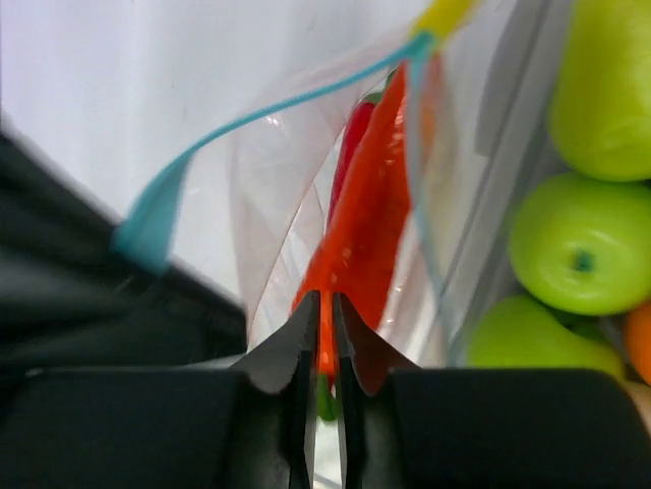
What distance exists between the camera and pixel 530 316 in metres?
0.224

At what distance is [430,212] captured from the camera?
0.298m

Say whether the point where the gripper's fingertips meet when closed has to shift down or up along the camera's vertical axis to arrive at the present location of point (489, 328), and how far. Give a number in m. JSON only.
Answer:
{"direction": "down", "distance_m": 0.027}

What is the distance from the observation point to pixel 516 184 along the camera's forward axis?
0.269m

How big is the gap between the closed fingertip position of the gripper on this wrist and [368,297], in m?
0.021

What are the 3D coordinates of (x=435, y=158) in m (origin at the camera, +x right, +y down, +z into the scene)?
(0.078, -0.066, 0.291)

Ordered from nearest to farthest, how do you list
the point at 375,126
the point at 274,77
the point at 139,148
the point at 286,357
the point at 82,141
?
the point at 286,357 → the point at 375,126 → the point at 274,77 → the point at 139,148 → the point at 82,141

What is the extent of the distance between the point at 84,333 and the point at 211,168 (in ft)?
1.008

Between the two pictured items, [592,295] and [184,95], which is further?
[184,95]

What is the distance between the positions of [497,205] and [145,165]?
35.1 centimetres

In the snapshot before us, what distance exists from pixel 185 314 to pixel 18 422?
7.7 cm

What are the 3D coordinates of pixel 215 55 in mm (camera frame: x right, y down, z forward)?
(-107, -180, 369)

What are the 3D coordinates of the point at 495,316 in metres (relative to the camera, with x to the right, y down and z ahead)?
(0.099, 0.040, 0.236)

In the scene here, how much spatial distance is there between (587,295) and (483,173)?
11.3cm

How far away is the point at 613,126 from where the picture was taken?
161mm

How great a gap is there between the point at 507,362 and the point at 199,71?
359 millimetres

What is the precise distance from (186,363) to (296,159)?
25.8 cm

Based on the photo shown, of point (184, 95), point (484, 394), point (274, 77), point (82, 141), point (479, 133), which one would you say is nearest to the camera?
point (484, 394)

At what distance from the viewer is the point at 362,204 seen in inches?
5.98

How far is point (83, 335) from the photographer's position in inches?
3.99

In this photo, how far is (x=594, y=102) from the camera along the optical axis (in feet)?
0.531

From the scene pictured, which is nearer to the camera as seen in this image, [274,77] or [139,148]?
[274,77]

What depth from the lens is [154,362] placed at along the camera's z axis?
0.114 metres

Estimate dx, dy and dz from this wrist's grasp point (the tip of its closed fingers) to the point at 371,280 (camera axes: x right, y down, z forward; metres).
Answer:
(0.019, -0.007, 0.010)

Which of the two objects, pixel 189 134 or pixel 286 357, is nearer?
pixel 286 357

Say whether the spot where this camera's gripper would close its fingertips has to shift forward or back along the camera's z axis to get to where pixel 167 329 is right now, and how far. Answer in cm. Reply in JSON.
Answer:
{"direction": "back", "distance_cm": 4.1}

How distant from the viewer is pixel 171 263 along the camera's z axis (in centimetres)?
11.1
